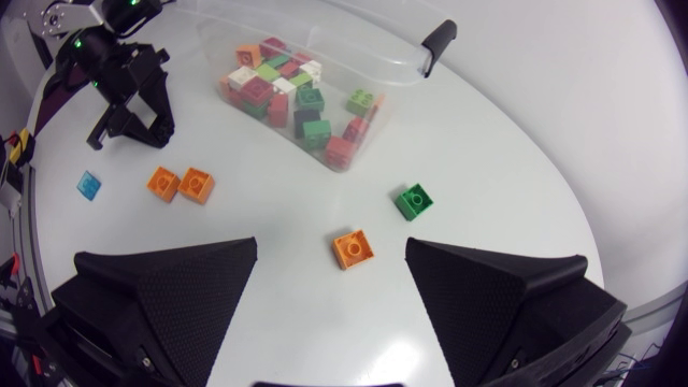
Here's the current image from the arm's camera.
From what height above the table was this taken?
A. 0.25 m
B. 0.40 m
A
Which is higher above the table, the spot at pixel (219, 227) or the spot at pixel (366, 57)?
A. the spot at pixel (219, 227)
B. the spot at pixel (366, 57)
B
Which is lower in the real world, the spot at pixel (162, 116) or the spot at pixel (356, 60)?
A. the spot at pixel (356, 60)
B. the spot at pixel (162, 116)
B
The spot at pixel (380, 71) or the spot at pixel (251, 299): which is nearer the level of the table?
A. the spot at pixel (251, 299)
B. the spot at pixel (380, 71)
A
